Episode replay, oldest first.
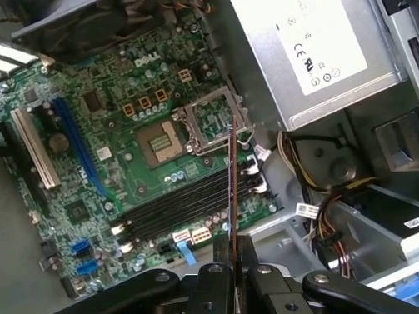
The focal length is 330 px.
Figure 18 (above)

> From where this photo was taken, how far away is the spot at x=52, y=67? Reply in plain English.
323 millimetres, roughly.
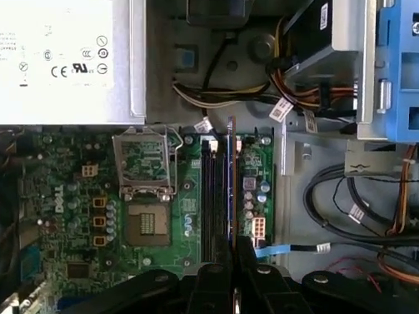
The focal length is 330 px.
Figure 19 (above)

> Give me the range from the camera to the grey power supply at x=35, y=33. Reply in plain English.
159 millimetres, roughly.
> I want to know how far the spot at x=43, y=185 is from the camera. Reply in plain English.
The depth is 310 millimetres.
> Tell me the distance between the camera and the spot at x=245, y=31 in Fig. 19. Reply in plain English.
Looks like 305 millimetres.
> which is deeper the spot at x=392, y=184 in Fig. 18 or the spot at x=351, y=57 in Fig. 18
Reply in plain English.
My answer is the spot at x=392, y=184 in Fig. 18.
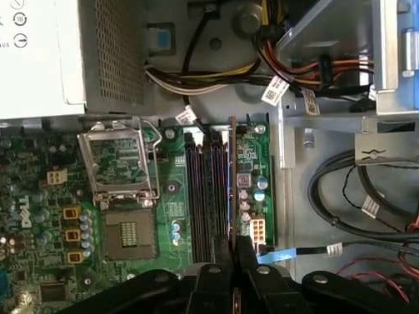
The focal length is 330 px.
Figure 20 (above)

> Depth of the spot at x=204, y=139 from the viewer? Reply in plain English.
Close to 255 millimetres.
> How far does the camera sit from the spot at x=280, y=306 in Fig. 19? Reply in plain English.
Close to 89 millimetres.
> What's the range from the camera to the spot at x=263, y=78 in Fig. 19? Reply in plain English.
I'd estimate 308 millimetres.
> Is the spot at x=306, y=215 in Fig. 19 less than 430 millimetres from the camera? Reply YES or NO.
YES.
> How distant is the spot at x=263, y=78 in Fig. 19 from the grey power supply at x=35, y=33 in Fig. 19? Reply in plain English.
Just about 203 millimetres.
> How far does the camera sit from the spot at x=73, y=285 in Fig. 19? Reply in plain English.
Depth: 321 millimetres.
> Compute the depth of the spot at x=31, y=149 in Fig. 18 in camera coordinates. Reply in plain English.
Around 329 millimetres.
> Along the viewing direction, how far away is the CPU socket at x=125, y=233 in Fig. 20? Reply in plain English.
Estimated at 272 millimetres.
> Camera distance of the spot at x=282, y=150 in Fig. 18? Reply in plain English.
Estimated at 342 millimetres.
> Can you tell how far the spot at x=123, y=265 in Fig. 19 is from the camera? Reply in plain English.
I'd say 319 millimetres.
